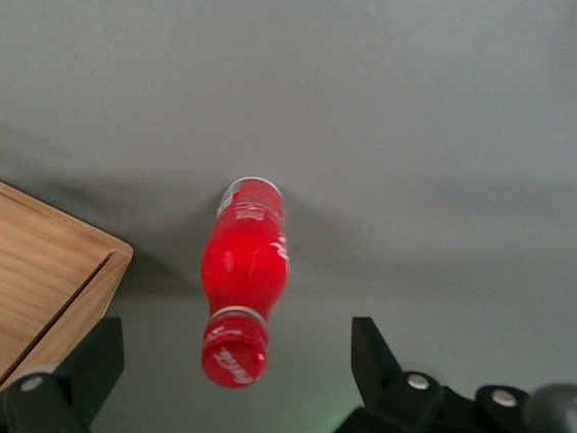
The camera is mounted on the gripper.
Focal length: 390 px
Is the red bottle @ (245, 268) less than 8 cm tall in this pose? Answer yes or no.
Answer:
No
